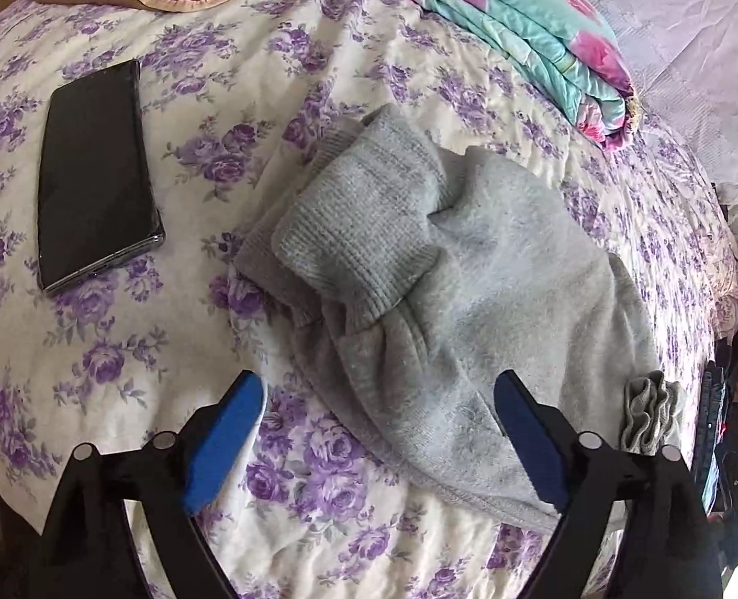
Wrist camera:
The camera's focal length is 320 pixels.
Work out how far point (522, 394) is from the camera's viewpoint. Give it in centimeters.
9.0 cm
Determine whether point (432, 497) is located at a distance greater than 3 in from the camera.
yes
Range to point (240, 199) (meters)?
0.144 m
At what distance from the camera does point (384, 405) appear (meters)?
0.120 m
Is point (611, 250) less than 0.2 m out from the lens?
no
